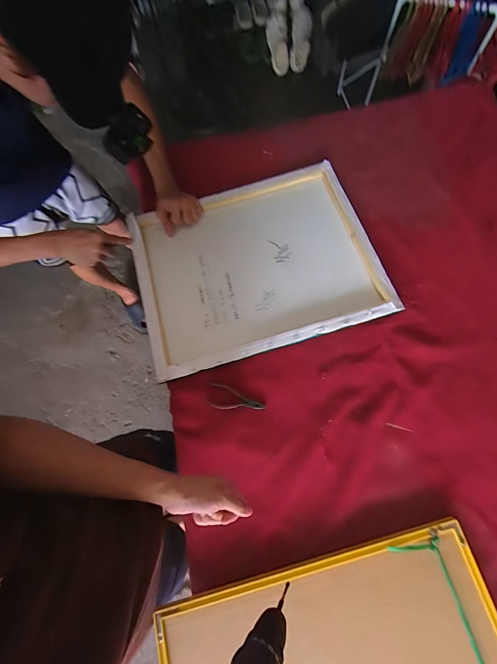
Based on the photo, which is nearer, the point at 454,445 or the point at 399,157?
the point at 454,445

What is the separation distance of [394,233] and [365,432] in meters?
0.454

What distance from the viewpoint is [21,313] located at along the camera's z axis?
1.514 metres

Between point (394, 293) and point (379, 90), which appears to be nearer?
point (394, 293)

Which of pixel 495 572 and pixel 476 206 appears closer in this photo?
pixel 495 572

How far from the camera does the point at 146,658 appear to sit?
3.527ft

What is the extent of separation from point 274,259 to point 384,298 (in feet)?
0.802

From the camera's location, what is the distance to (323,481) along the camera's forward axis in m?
0.527

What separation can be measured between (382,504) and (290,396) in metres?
0.236

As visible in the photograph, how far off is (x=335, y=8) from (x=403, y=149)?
120.4 cm

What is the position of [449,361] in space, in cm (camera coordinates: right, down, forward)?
(38.7, 5.6, 58.1)

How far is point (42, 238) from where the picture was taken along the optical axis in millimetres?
589

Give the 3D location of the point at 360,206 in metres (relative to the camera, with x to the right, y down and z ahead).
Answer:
(0.265, -0.296, 0.715)

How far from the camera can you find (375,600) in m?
0.466

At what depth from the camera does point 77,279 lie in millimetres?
1455

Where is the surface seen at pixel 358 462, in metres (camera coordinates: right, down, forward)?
(0.194, 0.231, 0.536)

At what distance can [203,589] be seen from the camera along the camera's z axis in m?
0.489

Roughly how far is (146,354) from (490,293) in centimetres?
125.4

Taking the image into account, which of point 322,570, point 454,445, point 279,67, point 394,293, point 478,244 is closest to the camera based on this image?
point 322,570

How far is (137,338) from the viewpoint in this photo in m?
1.412

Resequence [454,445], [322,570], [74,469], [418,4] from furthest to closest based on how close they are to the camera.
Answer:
[418,4] > [454,445] > [322,570] > [74,469]

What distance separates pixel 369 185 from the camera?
734 mm

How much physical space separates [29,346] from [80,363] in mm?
302
